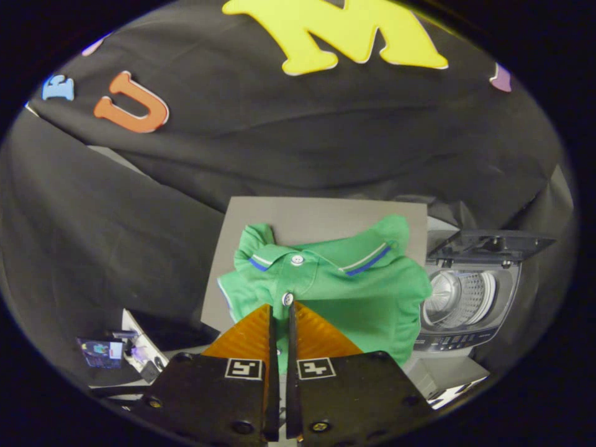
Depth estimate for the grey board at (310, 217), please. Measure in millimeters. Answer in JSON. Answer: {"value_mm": 336}
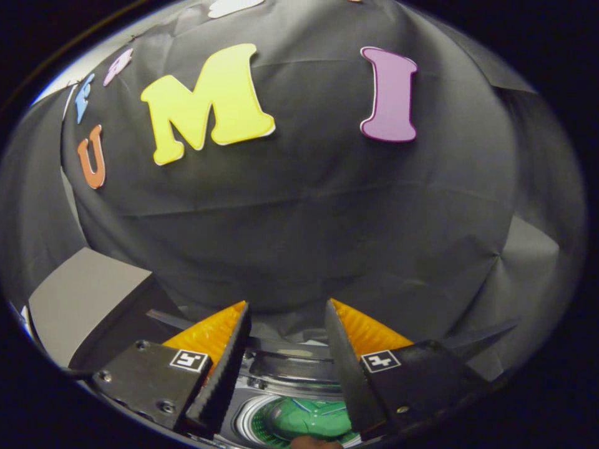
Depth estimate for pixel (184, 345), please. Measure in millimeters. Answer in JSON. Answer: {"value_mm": 73}
